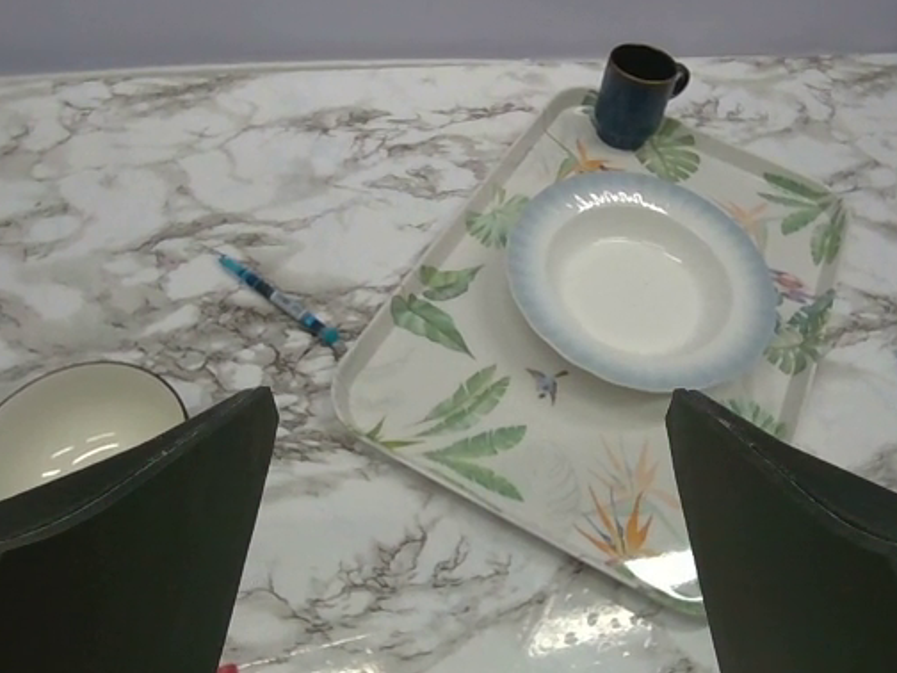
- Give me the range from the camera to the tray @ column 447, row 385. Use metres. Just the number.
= 0.496
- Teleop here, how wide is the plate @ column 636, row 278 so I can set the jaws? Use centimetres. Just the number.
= 20.4
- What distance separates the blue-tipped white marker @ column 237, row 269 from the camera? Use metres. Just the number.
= 0.531
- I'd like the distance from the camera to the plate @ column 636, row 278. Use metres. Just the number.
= 0.558
